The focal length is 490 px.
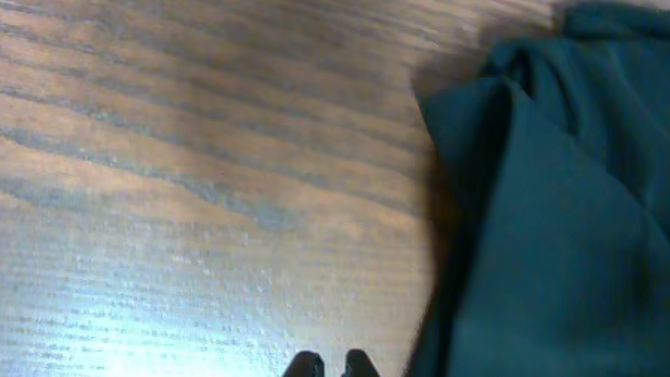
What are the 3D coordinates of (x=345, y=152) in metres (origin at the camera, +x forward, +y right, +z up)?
(0.206, 0.004, 0.015)

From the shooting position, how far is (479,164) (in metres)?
0.20

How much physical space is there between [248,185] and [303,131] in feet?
0.10

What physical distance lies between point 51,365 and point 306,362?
13.9 centimetres

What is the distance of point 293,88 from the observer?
7.88 inches

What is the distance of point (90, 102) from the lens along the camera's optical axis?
0.589ft

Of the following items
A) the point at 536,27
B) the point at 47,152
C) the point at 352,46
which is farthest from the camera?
the point at 536,27

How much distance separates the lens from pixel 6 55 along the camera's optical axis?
6.78 inches

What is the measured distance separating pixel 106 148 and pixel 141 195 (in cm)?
2.2

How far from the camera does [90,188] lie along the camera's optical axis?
17.9 cm

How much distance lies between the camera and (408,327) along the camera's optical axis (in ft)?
0.70

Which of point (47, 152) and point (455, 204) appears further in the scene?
point (455, 204)

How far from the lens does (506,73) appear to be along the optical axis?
216mm

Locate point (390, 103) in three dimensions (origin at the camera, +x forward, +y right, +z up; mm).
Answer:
(211, 24, 37)

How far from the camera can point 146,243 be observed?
0.604ft

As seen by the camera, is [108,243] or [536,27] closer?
[108,243]

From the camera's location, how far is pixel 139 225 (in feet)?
0.60

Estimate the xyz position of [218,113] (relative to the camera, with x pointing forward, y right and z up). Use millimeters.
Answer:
(192, -46, 29)

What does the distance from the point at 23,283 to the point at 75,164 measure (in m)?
0.05

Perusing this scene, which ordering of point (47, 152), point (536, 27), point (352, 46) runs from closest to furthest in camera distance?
point (47, 152) < point (352, 46) < point (536, 27)

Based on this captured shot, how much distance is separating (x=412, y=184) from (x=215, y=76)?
0.09m

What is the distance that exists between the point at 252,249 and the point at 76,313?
7.0 cm
